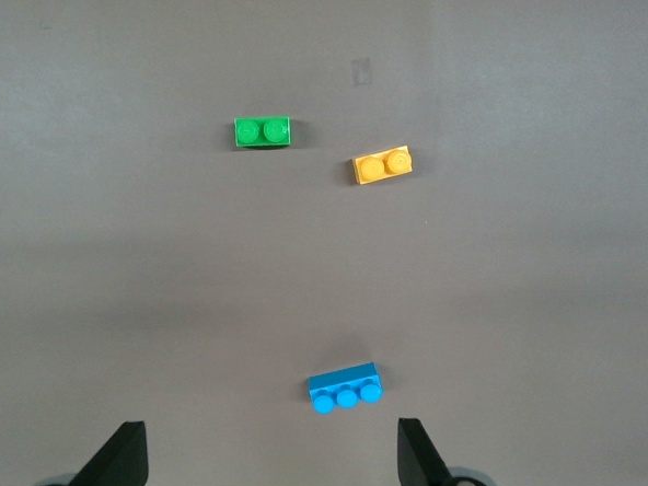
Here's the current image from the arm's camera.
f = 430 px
Query: If x increases rightward in the image, is the image x of the yellow block located at x=383, y=164 minus the image x of the green brick located at x=252, y=131 positive or negative?
Result: positive
Query: Should an alarm that triggers when the yellow block located at x=383, y=164 is left of the gripper in the camera view stay silent?
Result: yes
